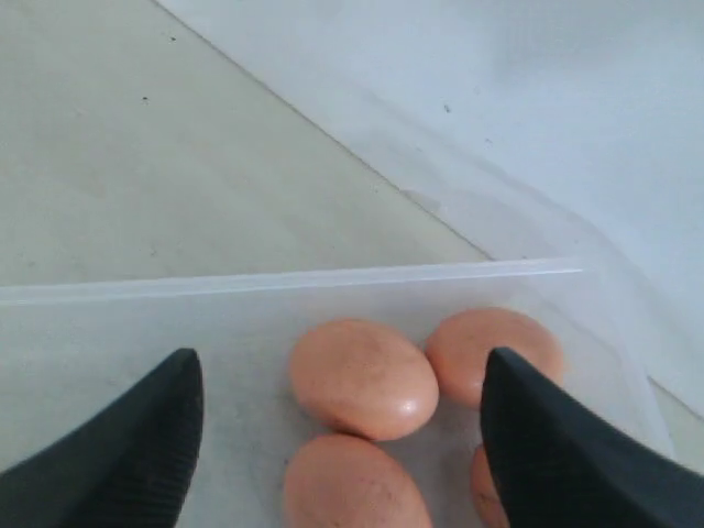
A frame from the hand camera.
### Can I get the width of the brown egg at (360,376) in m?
about 0.041 metres

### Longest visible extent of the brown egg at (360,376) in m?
about 0.057 metres

